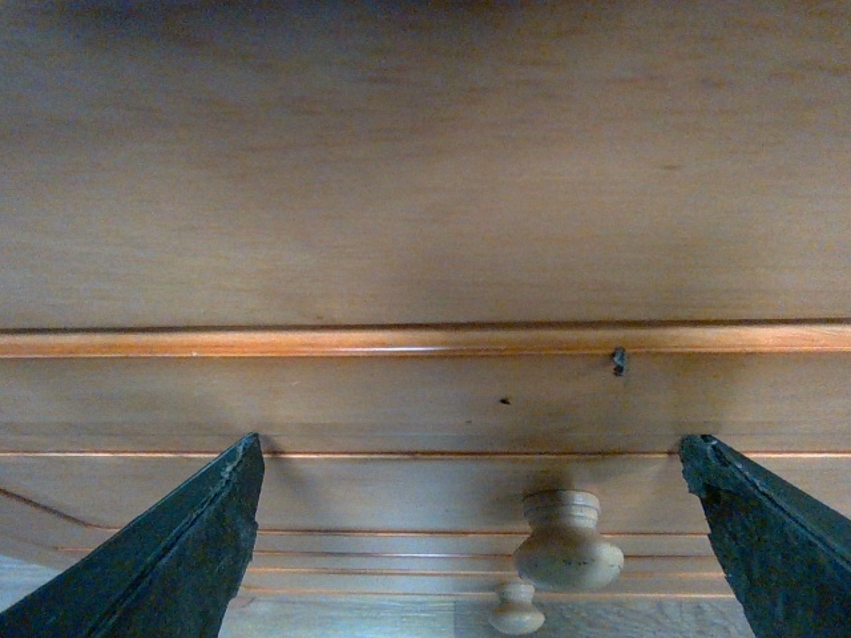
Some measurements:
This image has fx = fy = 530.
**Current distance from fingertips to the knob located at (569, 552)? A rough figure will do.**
36 mm away.

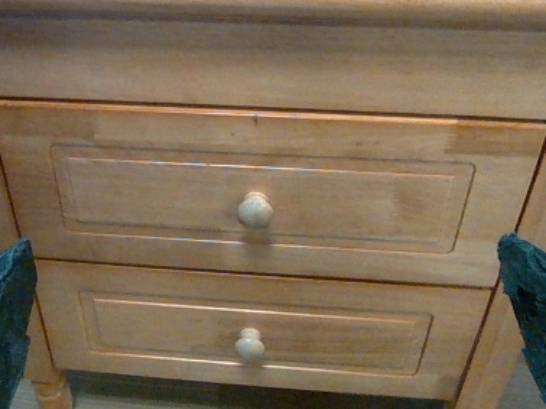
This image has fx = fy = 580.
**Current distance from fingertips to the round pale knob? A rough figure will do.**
303 mm away.

